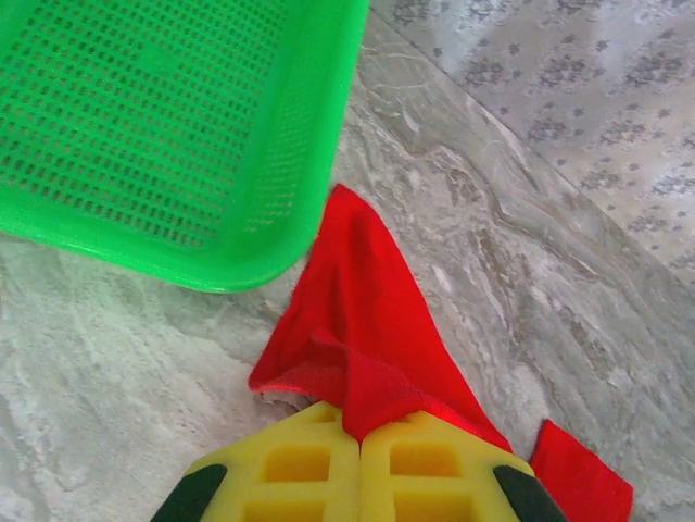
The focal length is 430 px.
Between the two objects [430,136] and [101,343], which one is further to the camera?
[430,136]

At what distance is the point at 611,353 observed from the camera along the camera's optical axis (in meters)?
0.566

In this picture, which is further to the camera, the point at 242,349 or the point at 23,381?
the point at 242,349

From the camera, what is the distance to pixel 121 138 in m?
0.319

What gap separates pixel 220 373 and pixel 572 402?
16.38 inches

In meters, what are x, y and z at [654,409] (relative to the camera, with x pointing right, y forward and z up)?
(0.419, 0.585, -0.205)

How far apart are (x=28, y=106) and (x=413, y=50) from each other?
395mm

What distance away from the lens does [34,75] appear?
297 millimetres

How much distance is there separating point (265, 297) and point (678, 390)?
0.642m

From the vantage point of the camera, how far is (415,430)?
74 millimetres

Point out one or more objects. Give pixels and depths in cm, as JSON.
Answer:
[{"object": "table", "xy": [521, 295], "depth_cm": 50.3}, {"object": "basket", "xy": [315, 163], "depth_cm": 28.7}]

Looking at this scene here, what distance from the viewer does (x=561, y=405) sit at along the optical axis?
49.5 centimetres

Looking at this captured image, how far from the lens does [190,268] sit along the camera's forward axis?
0.231 metres

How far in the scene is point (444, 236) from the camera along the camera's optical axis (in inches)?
18.23

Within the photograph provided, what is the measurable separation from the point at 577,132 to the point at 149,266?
0.529 meters

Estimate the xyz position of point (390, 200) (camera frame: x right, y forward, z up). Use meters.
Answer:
(0.038, 0.438, 0.062)

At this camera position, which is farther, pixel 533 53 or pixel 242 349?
pixel 533 53

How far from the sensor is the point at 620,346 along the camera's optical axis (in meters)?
0.580
